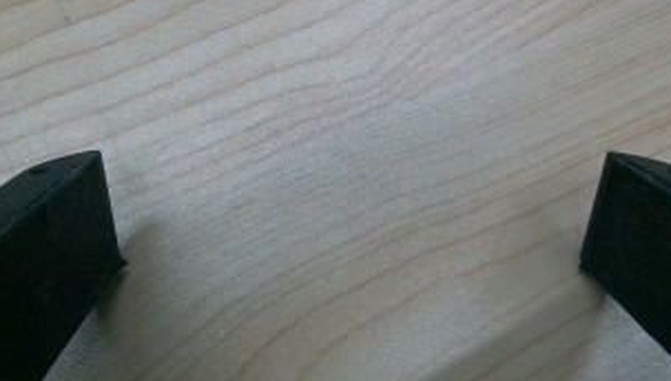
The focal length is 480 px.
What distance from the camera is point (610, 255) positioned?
8.1 centimetres

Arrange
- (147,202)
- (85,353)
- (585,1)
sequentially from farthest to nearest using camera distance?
1. (585,1)
2. (147,202)
3. (85,353)

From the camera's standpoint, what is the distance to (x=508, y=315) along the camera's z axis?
0.096m

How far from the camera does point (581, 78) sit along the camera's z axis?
116mm

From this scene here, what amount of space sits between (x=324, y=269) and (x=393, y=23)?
6.3 cm

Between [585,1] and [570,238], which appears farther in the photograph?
[585,1]

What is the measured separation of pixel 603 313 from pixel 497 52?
6.4 cm

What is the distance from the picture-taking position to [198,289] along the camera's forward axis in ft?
0.313

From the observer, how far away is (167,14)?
117 mm

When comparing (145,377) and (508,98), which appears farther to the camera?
(508,98)

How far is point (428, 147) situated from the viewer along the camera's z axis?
10.8 cm

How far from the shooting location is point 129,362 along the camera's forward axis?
89 millimetres

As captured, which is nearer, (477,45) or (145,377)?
(145,377)

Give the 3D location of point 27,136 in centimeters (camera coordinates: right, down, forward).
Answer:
(-6.9, -1.2, 10.4)

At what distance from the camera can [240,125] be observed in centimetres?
10.8

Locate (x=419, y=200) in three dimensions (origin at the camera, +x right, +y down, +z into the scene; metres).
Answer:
(0.018, 0.002, 0.104)

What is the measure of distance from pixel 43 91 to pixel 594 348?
0.426 feet

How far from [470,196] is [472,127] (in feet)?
0.055

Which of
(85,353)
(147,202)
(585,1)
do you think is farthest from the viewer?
(585,1)

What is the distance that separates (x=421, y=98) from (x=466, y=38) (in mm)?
21

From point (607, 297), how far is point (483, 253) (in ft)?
0.076

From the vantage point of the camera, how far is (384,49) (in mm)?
117

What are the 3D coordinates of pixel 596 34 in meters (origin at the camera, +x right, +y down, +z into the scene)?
(0.065, -0.039, 0.121)
